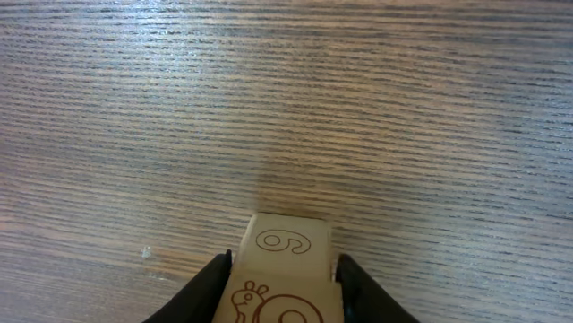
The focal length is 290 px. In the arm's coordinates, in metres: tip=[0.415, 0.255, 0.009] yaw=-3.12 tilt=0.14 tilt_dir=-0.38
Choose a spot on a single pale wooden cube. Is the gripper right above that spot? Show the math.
Single pale wooden cube: pixel (288, 260)
Spot straight below the gripper: (290, 230)
Offset right in the image ≈ 0.003 m
Offset up in the image ≈ 0.009 m, ignoring height (the point only appears below the landing spot because of the viewpoint)
Image right, in the arm's axes = (cos(yaw), sin(yaw)) = (cos(-3.12), sin(-3.12)) = (-1.000, -0.022)
Image up, in the arm's axes = (-sin(yaw), cos(yaw)) = (0.022, -1.000)
Move = offset right · image right + offset up · image up = 0.003 · (-1.000, -0.022) + 0.009 · (0.022, -1.000) = (-0.003, -0.009) m
New position = tip + move = (0.415, 0.255) + (-0.003, -0.009) = (0.412, 0.246) m
Length of the move = √((-0.003)² + (-0.009)²) = 0.009 m
Lined up (within 0.02 m)? 0.009 < 0.02, so yes
